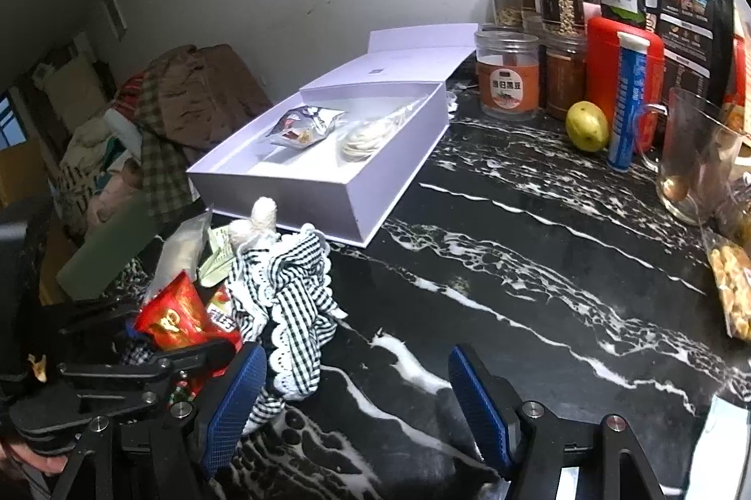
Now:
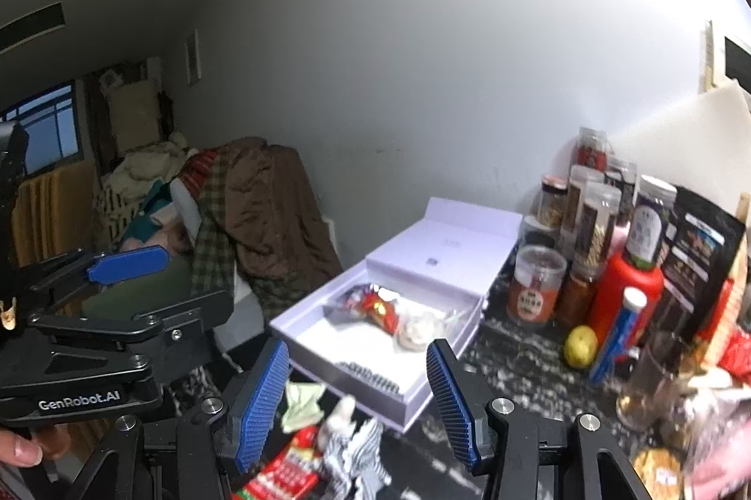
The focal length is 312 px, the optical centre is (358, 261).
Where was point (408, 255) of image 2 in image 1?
[349, 74]
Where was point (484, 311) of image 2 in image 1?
[453, 112]
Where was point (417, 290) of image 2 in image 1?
[363, 101]
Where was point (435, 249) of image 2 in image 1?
[380, 64]
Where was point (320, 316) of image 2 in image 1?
[255, 159]
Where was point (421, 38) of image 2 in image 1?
out of view
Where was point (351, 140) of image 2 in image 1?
[279, 12]
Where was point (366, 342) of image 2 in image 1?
[309, 166]
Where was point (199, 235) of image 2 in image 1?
[143, 152]
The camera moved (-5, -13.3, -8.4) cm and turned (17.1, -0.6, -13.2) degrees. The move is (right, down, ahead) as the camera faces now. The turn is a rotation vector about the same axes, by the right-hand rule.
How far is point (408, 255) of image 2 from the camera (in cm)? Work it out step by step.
Same point in image 1: (349, 74)
Lens distortion: too large to triangulate
Depth: about 55.2 cm
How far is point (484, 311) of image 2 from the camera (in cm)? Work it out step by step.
Same point in image 1: (453, 112)
Lens distortion: too large to triangulate
Depth: about 49.2 cm
